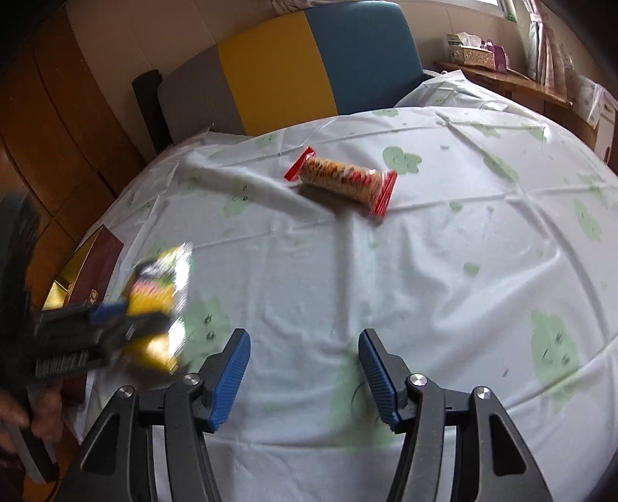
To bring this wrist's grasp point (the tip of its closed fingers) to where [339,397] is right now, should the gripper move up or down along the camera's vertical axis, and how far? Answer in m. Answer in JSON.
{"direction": "down", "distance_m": 0.029}

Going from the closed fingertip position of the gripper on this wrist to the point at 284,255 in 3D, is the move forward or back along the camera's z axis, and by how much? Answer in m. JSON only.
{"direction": "forward", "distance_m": 0.054}

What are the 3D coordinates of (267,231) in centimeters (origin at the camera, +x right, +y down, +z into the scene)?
(-3.2, -3.3, 20.7)

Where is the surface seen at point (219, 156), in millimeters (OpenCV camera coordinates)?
(-156, -211, 387)

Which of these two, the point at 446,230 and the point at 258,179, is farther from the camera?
the point at 258,179

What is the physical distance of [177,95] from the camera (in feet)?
2.371

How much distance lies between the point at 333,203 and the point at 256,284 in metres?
0.098

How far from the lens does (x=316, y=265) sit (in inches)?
6.66

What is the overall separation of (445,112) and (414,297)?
35.4 centimetres

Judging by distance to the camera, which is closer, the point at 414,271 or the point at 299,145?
the point at 414,271

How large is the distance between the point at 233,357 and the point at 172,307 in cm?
8.5

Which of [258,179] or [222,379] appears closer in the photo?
[222,379]

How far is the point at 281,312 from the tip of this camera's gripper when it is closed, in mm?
29

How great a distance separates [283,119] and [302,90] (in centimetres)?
13.9

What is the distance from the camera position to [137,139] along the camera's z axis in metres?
1.082

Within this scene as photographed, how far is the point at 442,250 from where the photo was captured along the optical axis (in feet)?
0.472

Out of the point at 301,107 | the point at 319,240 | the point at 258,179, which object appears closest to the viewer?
the point at 319,240

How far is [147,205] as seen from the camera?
368 mm

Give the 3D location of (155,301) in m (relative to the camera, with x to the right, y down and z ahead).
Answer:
(-0.106, 0.023, 0.145)

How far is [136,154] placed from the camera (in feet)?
3.705

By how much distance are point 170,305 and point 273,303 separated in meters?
0.075

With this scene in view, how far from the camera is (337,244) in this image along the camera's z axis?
0.576 feet

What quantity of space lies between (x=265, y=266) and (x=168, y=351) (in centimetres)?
9.7

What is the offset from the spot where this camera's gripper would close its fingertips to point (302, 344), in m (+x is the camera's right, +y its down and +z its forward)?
(-0.002, 0.007, 0.005)

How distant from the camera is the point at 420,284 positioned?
135 mm

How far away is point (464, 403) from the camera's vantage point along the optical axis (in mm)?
62

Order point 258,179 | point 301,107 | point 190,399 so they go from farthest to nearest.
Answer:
point 301,107
point 258,179
point 190,399
